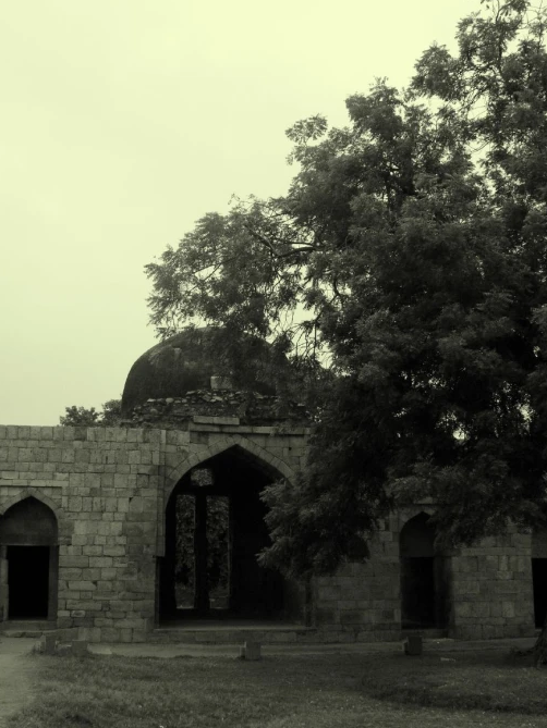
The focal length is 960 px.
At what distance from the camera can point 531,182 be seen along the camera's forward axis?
12491 mm

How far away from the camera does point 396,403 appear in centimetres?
1224

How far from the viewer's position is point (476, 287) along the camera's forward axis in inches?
477

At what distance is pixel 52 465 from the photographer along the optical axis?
1779 cm

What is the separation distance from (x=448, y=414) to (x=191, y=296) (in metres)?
4.84

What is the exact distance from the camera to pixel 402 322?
40.2 feet

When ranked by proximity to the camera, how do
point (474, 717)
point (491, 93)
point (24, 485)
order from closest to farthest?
point (474, 717)
point (491, 93)
point (24, 485)

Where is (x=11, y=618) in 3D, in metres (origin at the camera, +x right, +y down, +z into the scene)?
(-5.47, 5.32, 20.05)

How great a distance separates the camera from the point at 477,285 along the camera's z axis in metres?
12.1

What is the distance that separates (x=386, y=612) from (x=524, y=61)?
1083 centimetres

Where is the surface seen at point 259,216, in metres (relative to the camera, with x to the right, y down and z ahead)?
(-0.21, -2.31, 14.98)

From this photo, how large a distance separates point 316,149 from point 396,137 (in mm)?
1319

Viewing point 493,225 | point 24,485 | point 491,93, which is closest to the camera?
point 493,225

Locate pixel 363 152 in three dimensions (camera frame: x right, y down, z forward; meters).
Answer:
(1.29, -3.03, 13.78)

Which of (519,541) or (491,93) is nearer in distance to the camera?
(491,93)

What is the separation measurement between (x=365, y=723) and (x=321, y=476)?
533 cm

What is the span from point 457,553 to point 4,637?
29.0 ft

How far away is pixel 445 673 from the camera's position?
40.0 feet

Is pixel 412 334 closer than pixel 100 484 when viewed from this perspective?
Yes

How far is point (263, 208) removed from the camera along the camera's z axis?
15.1 meters

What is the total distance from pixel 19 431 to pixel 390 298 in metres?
8.43

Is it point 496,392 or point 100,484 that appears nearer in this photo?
point 496,392

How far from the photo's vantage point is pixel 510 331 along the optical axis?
38.6ft
